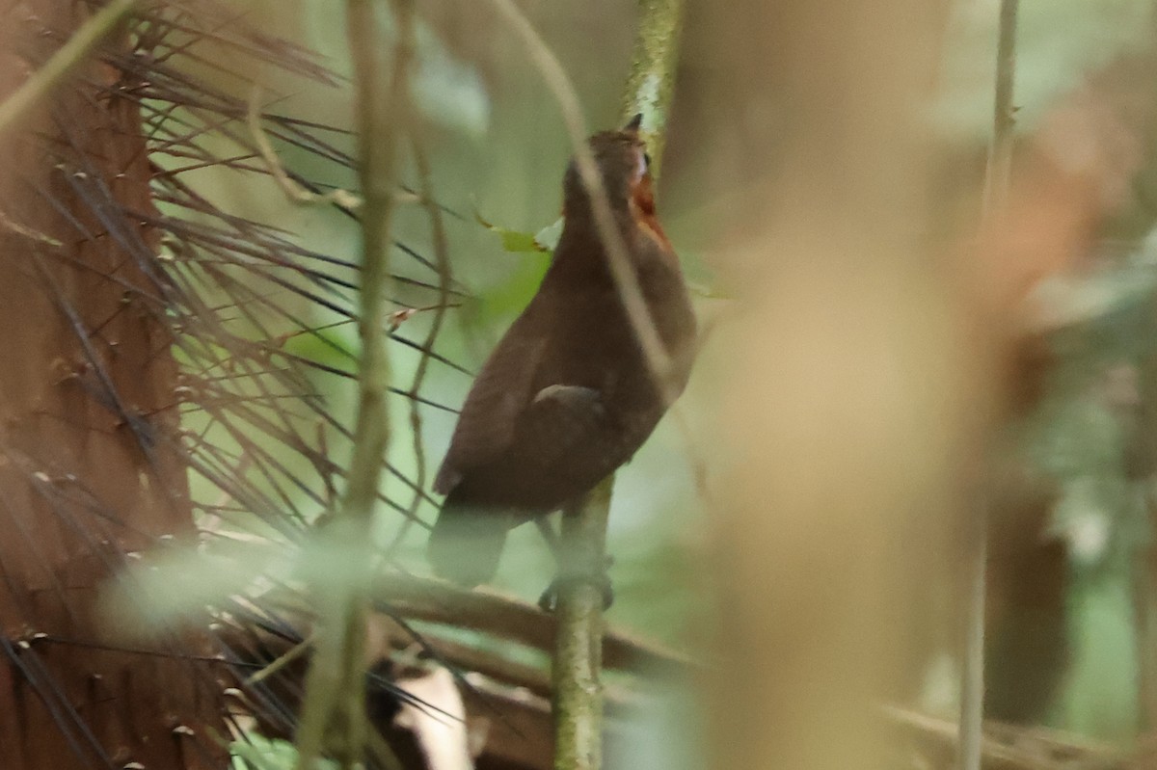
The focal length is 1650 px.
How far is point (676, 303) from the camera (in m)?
0.412
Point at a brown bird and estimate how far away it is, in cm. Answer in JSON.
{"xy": [567, 372], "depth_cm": 44.7}
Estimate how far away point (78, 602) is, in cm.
36.8
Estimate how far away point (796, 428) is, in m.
0.321
